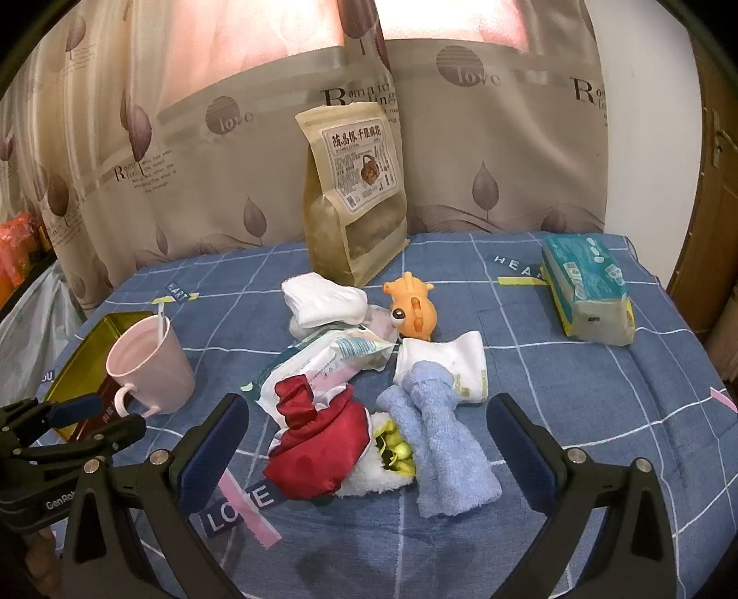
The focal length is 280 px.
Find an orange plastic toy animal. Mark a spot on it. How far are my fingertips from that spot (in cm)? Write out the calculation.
Where the fingertips would meet: pixel (369, 390), depth ≈ 12.9 cm
Orange plastic toy animal: pixel (413, 307), depth ≈ 26.8 cm
Ahead = object depth − fingertip depth = 26.8 − 12.9 = 13.9 cm
Right of the fingertips ≈ 4.3 cm
Down from the fingertips ≈ -4.2 cm
Straight-line distance = √(ahead² + right² + down²) = √(13.9² + 4.3² + (-4.2)²) = 15.1 cm
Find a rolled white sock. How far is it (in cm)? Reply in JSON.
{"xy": [323, 304], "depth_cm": 27.5}
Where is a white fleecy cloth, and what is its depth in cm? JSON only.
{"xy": [374, 479], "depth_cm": 15.6}
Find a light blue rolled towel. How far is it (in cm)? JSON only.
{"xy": [443, 443], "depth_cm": 15.6}
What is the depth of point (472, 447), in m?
0.165
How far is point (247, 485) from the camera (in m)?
0.186
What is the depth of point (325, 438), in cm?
15.5
